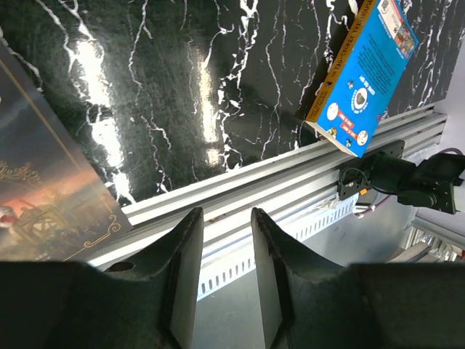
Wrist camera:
- What is the projected distance from the fingertips to the blue book located at <380, 43> along the approach direction? Reply in plain English.
- The remaining forward travel before the fingers are even with the blue book located at <380, 43> is 30.5cm.
- How should I move, left or right, to get my gripper in line with the blue book located at <380, 43>? Reply in plain English.
- The blue book located at <380, 43> lies to the gripper's right.
